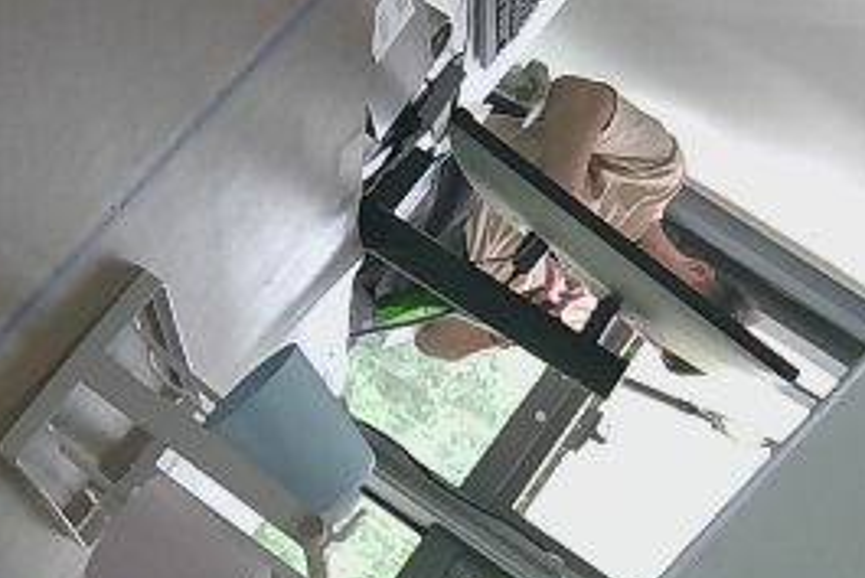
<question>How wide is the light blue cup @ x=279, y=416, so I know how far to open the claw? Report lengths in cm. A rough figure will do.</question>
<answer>6 cm.</answer>
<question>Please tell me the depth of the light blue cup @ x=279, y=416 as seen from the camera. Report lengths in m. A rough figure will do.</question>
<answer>0.85 m.</answer>
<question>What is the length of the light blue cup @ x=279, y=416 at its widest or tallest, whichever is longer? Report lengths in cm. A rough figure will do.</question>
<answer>9 cm.</answer>
